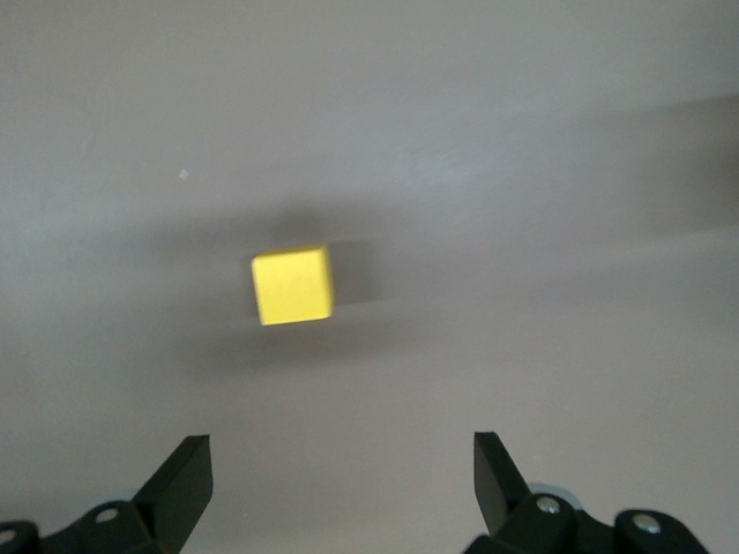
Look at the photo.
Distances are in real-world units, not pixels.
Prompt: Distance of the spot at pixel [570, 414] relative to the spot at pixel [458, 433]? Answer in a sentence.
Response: distance from the spot at pixel [458, 433] to the spot at pixel [570, 414] is roughly 0.101 m

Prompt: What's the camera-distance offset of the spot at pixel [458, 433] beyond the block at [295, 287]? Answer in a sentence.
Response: Measured from the camera, the spot at pixel [458, 433] sits behind the block at [295, 287] by 0.075 m.

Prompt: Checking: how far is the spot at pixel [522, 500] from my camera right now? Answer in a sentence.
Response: From where the picture was taken, the spot at pixel [522, 500] is about 0.111 m away.

